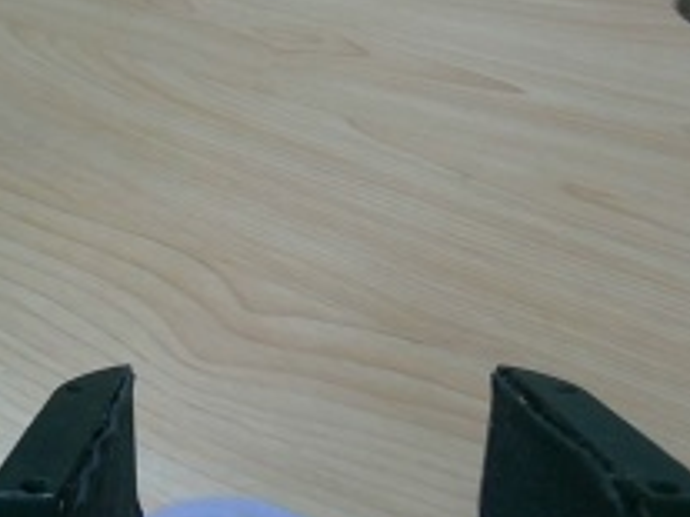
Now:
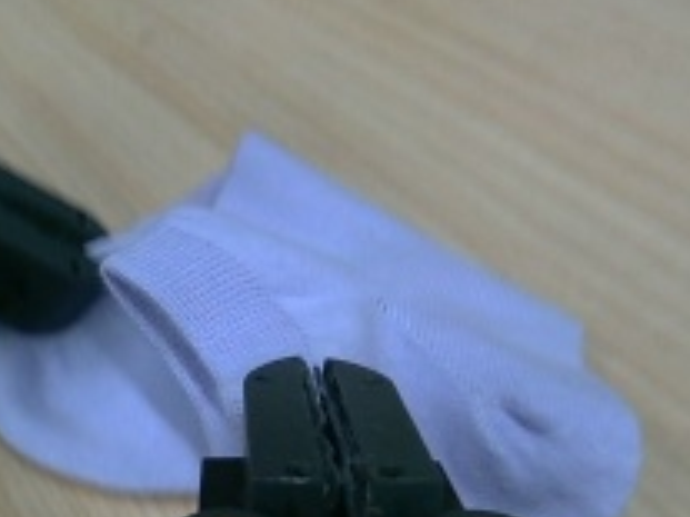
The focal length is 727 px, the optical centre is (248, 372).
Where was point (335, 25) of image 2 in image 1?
out of view
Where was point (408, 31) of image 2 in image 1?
out of view
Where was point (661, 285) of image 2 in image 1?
out of view
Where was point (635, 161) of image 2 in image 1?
out of view
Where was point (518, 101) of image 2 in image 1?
out of view
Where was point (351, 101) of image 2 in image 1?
out of view
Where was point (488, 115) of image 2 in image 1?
out of view
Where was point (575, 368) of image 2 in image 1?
out of view
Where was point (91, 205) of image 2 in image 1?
out of view
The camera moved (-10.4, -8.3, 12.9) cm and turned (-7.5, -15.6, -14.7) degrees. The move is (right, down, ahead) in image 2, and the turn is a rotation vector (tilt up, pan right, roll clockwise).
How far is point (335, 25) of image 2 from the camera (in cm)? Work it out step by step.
Match in image 1: out of view, so can't triangulate
Depth ≈ 22.0 cm
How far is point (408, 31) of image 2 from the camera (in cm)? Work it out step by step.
Match in image 1: out of view, so can't triangulate
Depth ≈ 21.3 cm
